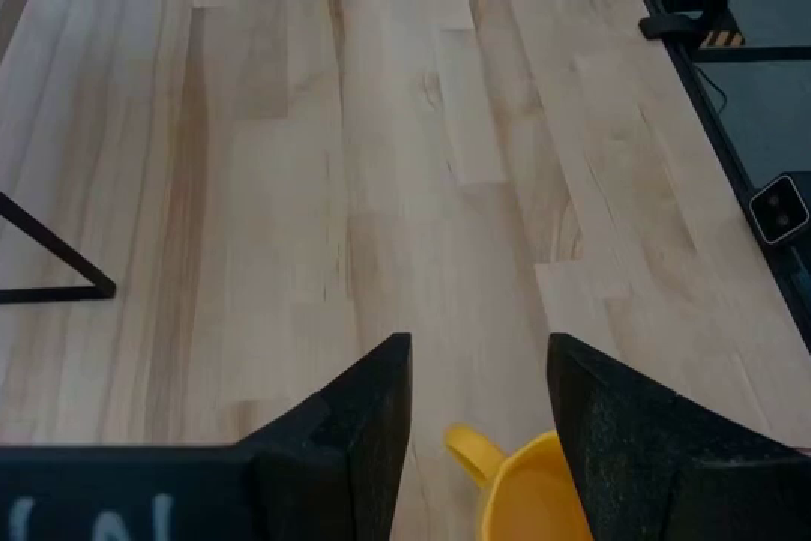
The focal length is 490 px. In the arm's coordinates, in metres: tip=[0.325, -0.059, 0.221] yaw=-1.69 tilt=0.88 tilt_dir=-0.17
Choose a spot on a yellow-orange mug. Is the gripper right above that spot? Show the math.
Yellow-orange mug: at (532, 511)
Where the gripper would land: (441, 487)
Error right in the picture ≈ 0.055 m
Error up in the picture ≈ -0.015 m
Picture right, in the arm's axes = (cos(yaw), sin(yaw)) = (cos(-1.69), sin(-1.69)) = (-0.119, -0.993)
Picture up, in the arm's axes = (-sin(yaw), cos(yaw)) = (0.993, -0.119)
Move = error right * picture right + error up * picture up = 0.055 * (-0.119, -0.993) + (-0.015) * (0.993, -0.119) = (-0.021, -0.053) m
Target = tip + move = (0.325, -0.059) + (-0.021, -0.053) = (0.304, -0.112) m
Distance to move = sqrt((-0.021)^2 + (-0.053)^2) = 0.057 m
Lined up (within 0.02 m)? 0.057 >= 0.02, so no
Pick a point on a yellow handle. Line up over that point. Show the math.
Yellow handle: at (475, 451)
Where the gripper would land: (441, 487)
Error right in the picture ≈ 0.013 m
Error up in the picture ≈ 0.008 m
Picture right, in the arm's axes = (cos(yaw), sin(yaw)) = (cos(-1.69), sin(-1.69)) = (-0.119, -0.993)
Picture up, in the arm's axes = (-sin(yaw), cos(yaw)) = (0.993, -0.119)
Move = error right * picture right + error up * picture up = 0.013 * (-0.119, -0.993) + 0.008 * (0.993, -0.119) = (0.006, -0.014) m
Target = tip + move = (0.325, -0.059) + (0.006, -0.014) = (0.331, -0.073) m
Distance to move = sqrt(0.006^2 + (-0.014)^2) = 0.015 m
Lined up already (within 0.02 m)? 0.015 < 0.02, so yes
